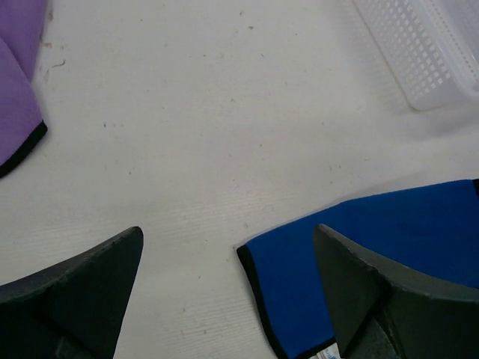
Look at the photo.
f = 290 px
Relative to the gripper, how far over to the left or right is the purple towel seen at column 22, row 126? Left 220 mm.
The blue towel seen at column 424, row 227 sits on which side of the fingers, left or right? Right.
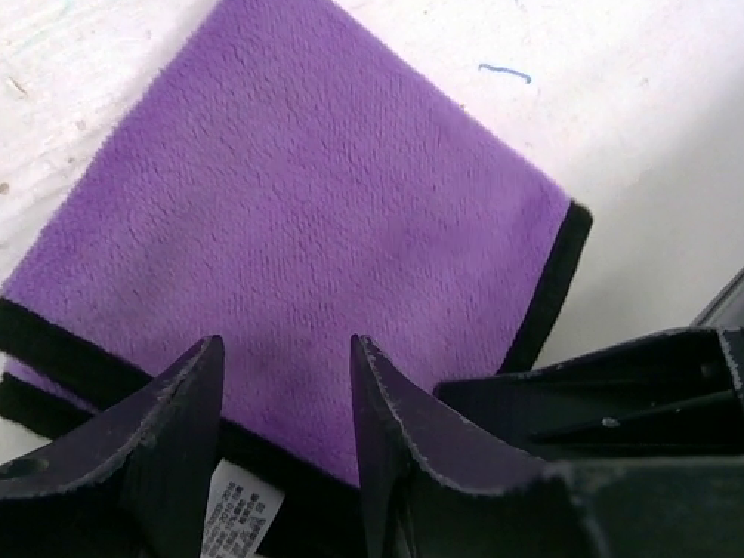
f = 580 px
Relative to the gripper, how far over to the left or right is the white printed care label seen at column 243, row 506? Left 13 mm.
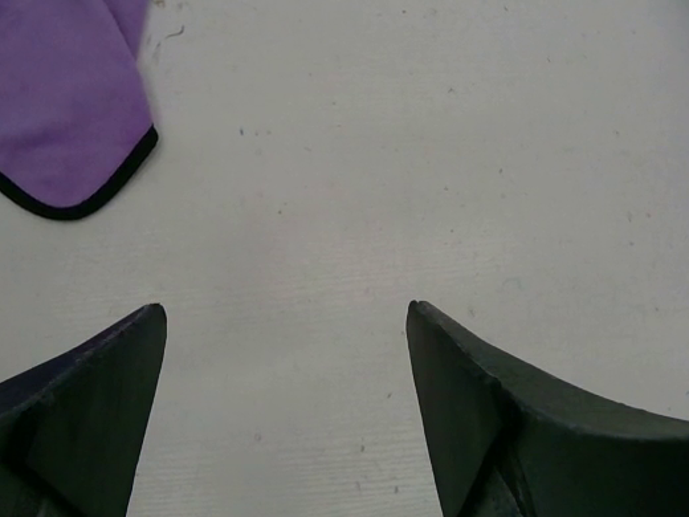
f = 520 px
Relative to the gripper, how far over to the left or right is the purple towel seen at column 13, row 0? Left 203 mm.
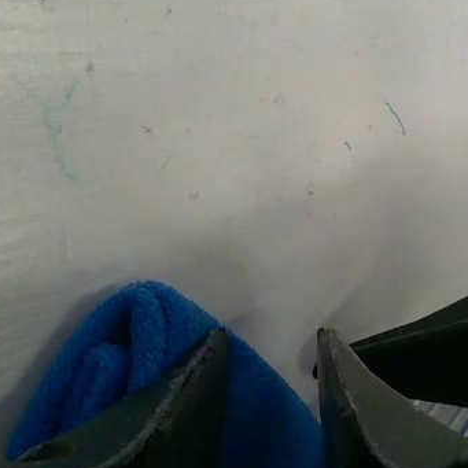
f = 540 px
Relative to the gripper, how far over to the left or right is the blue towel seen at column 147, row 324? Left 27 mm.
